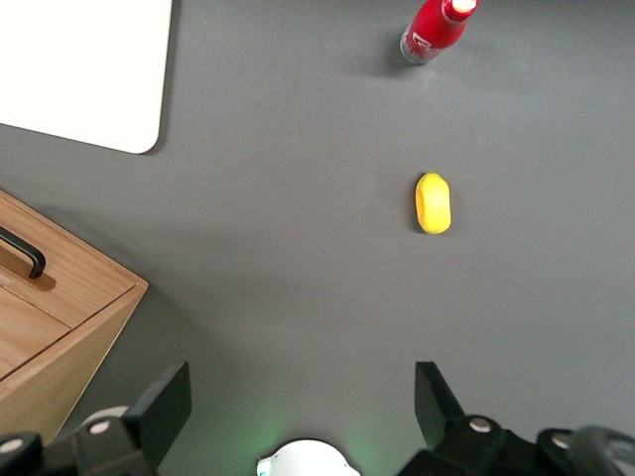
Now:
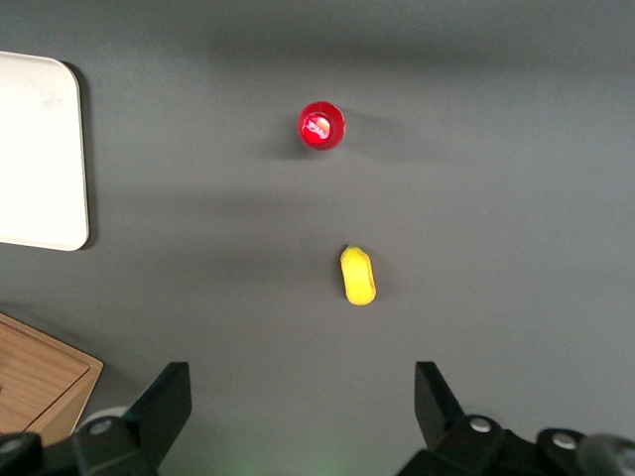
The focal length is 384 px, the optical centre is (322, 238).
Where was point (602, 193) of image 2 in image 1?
out of view
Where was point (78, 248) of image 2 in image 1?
[143, 152]
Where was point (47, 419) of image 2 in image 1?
[100, 320]
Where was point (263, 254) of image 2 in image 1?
[337, 175]
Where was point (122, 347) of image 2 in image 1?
[171, 266]
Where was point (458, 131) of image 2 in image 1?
[550, 64]
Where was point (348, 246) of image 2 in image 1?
[428, 173]
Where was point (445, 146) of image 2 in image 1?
[535, 78]
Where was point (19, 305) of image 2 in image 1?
[68, 211]
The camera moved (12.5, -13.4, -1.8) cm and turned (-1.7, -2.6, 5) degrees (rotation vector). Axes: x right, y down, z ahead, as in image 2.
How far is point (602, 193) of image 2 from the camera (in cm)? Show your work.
Match in image 1: out of view, so can't triangulate
Depth by eye ≈ 52.0 cm
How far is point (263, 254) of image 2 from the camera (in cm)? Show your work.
Match in image 1: (337, 175)
Lens distortion: small
Corrected for the turn = (337, 175) rotated by (1.7, 2.6, -5) degrees = (349, 161)
Parallax in y = 161 - 254 = -93 px
Pixels from centre = 161 - 238 = -77 px
Depth = (focal length × move down - pixels from centre × move ahead) / parallax = (384 × (-13.4) - (-77) × (-1.8)) / (-93) = (-5145.6 - 138.6) / (-93) = -5284.2 / (-93) = 56.8 cm
